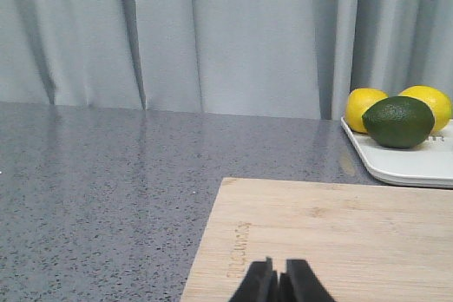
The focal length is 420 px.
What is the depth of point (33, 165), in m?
0.434
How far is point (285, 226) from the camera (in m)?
0.308
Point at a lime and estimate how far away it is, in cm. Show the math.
Pixel: (397, 121)
Opposite edges: (371, 136), (428, 107)
Size in pixels = √((428 − 371)² + (136 − 107)²) = 64 px
Actual size ≈ 7.6 cm
Depth = focal length × actual size / size in pixels = 420 × 7.6 / 64 = 49.9 cm
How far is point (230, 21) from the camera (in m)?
0.628
